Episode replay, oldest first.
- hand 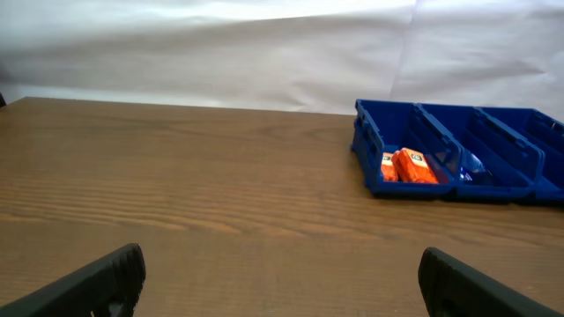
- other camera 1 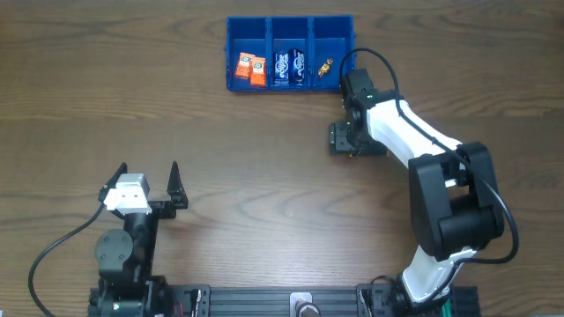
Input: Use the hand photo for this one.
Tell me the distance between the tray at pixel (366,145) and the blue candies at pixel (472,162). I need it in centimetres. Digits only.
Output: 15.0
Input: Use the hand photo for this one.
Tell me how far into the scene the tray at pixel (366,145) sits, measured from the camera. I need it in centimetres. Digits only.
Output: 40.7
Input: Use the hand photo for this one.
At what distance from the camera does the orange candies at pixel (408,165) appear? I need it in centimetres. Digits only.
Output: 37.7
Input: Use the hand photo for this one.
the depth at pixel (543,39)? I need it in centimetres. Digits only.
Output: 50.8
